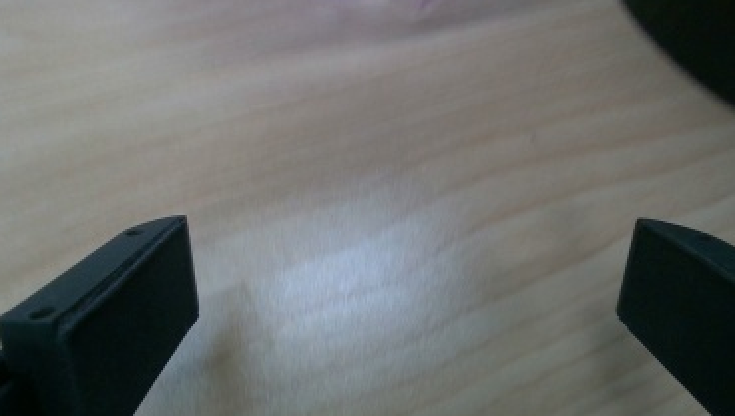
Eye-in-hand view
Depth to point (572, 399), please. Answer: 10.5 cm, roughly.
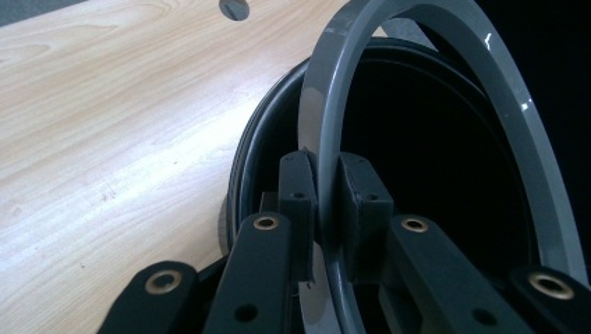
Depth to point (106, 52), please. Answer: 39.8 cm, roughly.
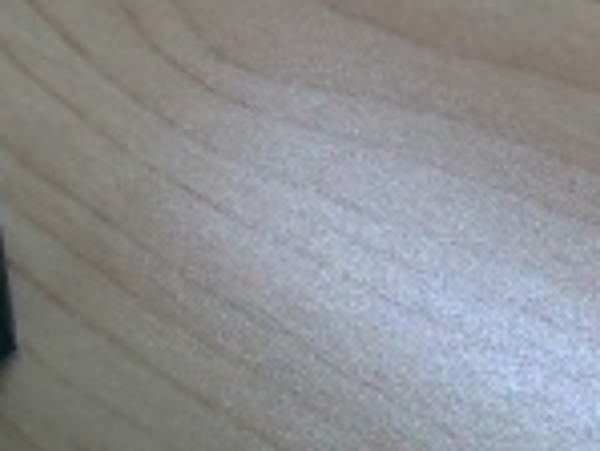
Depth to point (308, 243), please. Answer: 10.4 cm, roughly.
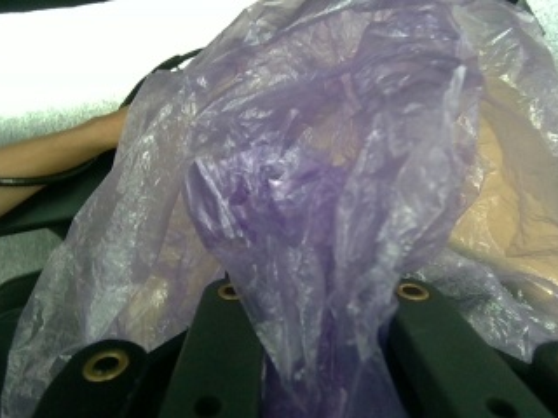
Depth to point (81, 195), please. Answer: 46.2 cm, roughly.
